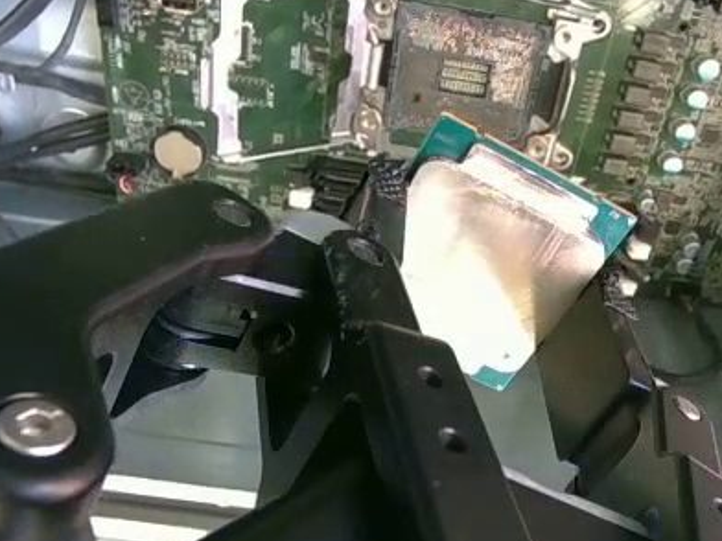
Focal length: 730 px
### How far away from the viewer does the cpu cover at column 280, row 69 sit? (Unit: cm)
29.8 cm.

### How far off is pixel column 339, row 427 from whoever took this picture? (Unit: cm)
9.1 cm.

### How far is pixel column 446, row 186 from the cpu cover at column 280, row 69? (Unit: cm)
17.9 cm.

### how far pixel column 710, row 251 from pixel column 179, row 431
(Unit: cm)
23.9 cm.

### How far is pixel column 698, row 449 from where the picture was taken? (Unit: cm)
10.3 cm.

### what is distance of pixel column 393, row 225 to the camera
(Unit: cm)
13.1 cm.

